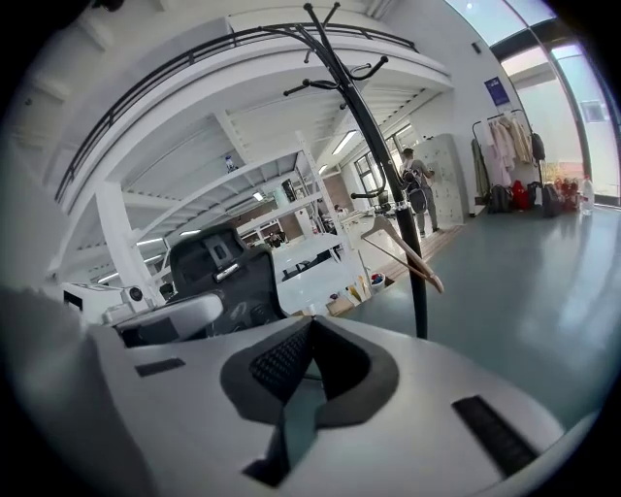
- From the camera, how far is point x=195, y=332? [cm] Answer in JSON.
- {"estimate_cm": 9.9}
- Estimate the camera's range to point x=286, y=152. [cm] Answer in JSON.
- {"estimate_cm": 108.0}
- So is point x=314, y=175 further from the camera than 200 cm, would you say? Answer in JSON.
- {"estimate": false}
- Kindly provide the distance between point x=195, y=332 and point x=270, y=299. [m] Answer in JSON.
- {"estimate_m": 0.698}
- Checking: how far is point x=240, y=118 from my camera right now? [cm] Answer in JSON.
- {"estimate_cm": 157.0}
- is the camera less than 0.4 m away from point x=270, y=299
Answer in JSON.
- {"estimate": false}
